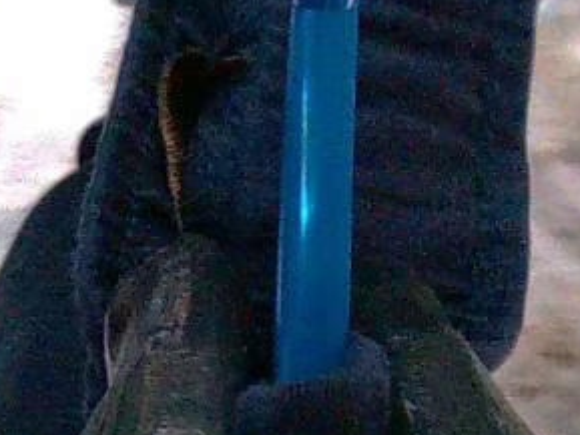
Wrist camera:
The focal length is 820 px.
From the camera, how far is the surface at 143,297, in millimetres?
78 mm
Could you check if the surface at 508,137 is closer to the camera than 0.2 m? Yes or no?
Yes
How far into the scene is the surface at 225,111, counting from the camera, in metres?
0.109 m
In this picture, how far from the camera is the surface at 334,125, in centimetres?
7.6 cm
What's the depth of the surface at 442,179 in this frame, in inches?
4.7 in
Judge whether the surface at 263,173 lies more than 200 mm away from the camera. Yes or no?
No
